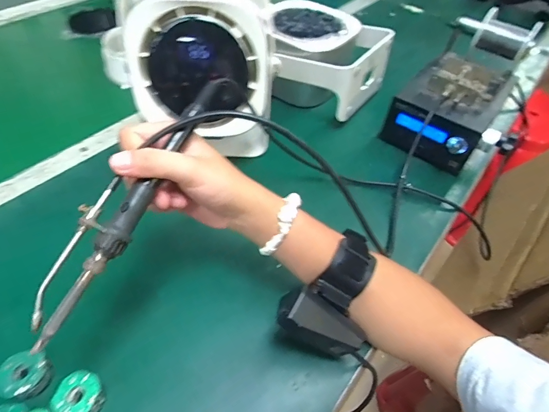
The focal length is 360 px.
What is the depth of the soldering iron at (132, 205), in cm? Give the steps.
Opposite edges: (220, 80), (33, 353)
Physical size across the line of sight ~ 22.4 cm
Size in the image = sqrt((220 - 33)**2 + (353 - 80)**2) = 331 px
Distance from the camera = focal length * physical size / size in the image = 360 * 22.4 / 331 = 24.4 cm
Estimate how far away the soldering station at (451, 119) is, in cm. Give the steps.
Opposite edges: (471, 60), (421, 159)
Physical size across the line of sight ~ 16.1 cm
Size in the image = sqrt((471 - 421)**2 + (159 - 60)**2) = 111 px
Distance from the camera = focal length * physical size / size in the image = 360 * 16.1 / 111 = 52.2 cm
